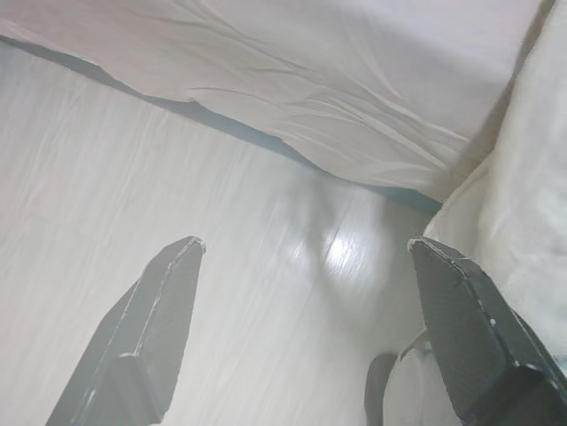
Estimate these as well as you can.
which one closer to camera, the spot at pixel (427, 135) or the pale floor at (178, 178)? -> The spot at pixel (427, 135)
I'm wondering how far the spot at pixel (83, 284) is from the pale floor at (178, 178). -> Approximately 264 mm
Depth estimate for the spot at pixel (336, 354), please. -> Approximately 611 mm
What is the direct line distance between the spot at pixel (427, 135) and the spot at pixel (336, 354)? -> Approximately 426 mm
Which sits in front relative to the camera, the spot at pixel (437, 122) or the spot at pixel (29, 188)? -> The spot at pixel (437, 122)
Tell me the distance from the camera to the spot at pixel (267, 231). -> Approximately 633 mm
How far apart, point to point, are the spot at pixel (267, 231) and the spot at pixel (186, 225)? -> Approximately 151 mm
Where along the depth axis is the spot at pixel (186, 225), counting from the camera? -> Approximately 659 mm
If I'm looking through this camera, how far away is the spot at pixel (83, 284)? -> Approximately 667 mm
